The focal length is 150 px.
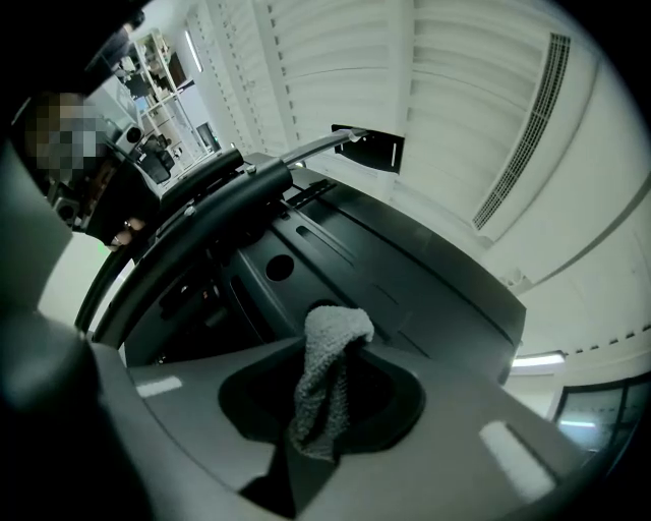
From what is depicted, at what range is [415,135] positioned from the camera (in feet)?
3.246

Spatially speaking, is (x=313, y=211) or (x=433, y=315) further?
(x=313, y=211)

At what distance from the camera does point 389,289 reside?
206mm

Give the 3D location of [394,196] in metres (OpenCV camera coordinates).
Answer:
(0.794, -0.742, 1.635)

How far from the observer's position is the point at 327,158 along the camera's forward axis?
2.011 m

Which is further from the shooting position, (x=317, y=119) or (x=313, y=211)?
(x=317, y=119)

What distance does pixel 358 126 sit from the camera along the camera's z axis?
1.307 meters

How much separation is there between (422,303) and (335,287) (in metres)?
0.143

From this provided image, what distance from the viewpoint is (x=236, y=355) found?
0.200 feet

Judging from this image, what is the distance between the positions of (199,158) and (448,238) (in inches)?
240.47

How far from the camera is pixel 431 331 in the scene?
0.169 m

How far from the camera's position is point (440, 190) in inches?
45.57

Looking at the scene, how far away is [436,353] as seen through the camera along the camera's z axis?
15.3 cm

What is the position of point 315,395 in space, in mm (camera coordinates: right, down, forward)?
(-7, 87, 80)

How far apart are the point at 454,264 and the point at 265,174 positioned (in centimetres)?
33.6

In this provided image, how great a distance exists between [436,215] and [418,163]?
554mm

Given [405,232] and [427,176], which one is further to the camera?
[427,176]

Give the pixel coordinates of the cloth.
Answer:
(334, 356)
